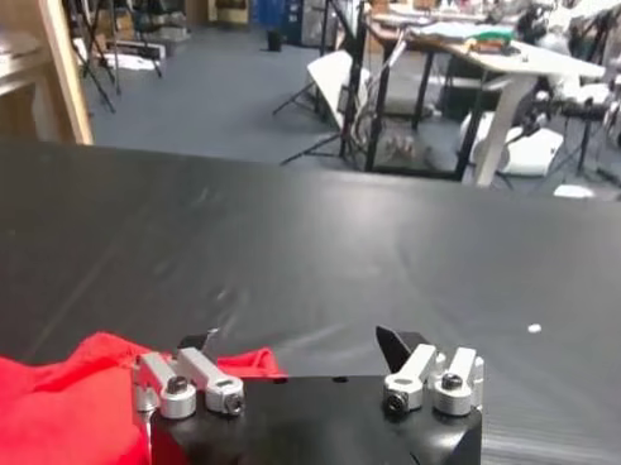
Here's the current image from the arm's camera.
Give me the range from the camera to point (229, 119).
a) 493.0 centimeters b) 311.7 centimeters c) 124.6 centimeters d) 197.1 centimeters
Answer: b) 311.7 centimeters
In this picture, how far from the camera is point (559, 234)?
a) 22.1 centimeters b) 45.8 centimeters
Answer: b) 45.8 centimeters
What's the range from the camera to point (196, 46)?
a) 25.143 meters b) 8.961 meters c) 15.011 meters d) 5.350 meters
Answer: d) 5.350 meters
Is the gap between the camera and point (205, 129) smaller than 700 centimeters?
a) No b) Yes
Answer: b) Yes
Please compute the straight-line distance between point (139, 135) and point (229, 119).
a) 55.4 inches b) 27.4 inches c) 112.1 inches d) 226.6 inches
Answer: b) 27.4 inches
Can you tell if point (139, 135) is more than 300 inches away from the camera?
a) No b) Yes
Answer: a) No
